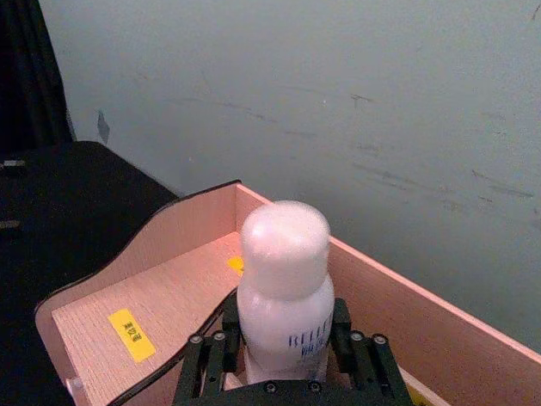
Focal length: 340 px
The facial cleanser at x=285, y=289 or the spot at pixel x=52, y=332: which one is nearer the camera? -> Should be the facial cleanser at x=285, y=289.
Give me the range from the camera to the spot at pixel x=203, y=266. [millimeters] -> Depth: 300mm.
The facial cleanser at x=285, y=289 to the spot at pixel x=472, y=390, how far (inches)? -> roughly 6.4in
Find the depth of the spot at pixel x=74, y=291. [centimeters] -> The depth is 25.4cm.
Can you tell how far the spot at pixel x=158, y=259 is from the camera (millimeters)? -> I'd say 296mm.
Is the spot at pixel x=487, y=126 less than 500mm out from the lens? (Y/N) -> Y
